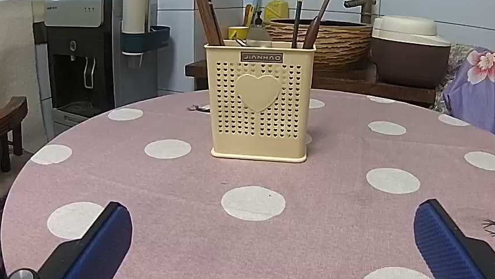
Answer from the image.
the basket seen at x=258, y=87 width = 131 millimeters
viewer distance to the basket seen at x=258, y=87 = 457 millimeters
